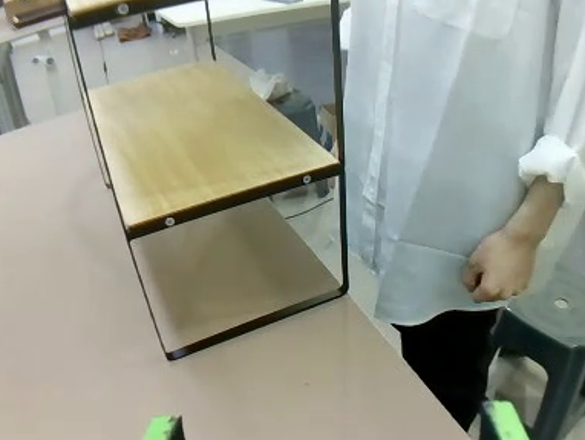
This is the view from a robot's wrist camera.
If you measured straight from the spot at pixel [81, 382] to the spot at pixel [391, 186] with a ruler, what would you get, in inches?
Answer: Around 16.7 inches, point to point.
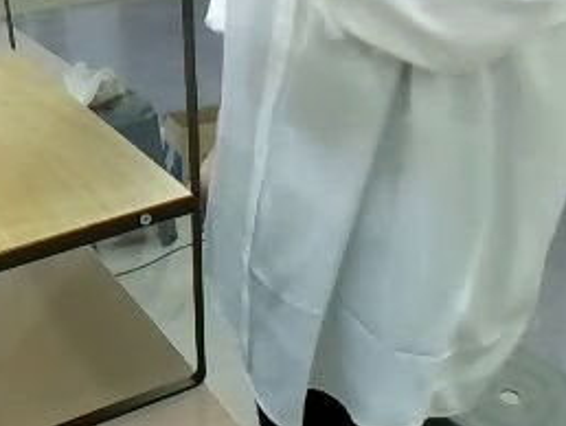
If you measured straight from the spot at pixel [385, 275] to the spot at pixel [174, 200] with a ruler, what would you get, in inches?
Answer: Around 7.5 inches, point to point.
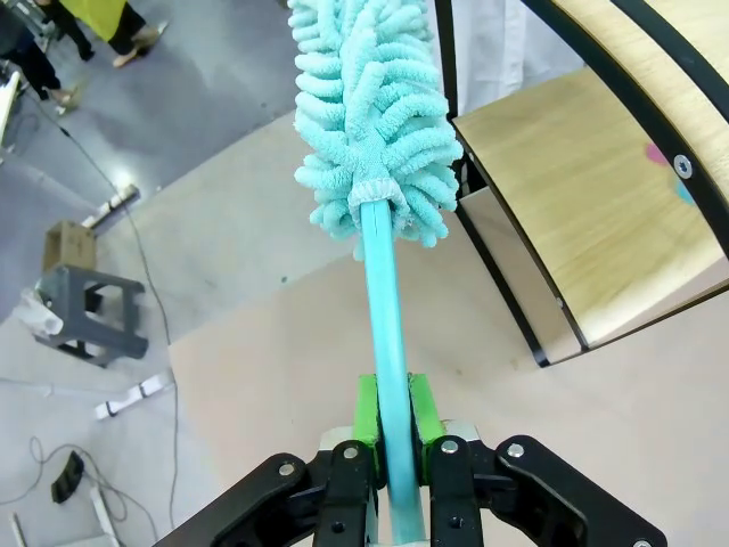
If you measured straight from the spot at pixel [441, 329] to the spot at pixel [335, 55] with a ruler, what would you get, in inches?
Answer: Around 13.0 inches, point to point.
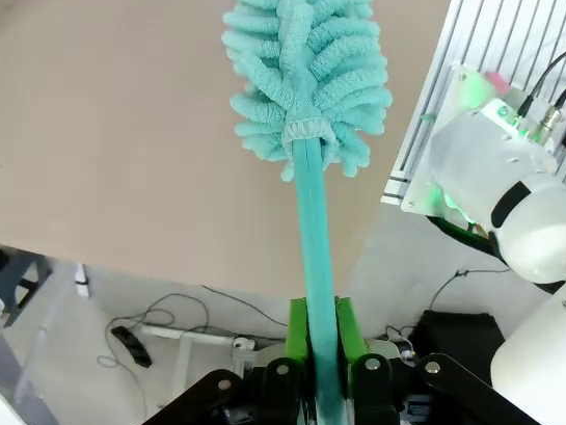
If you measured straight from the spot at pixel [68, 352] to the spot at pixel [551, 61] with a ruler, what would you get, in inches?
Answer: Around 105.6 inches, point to point.
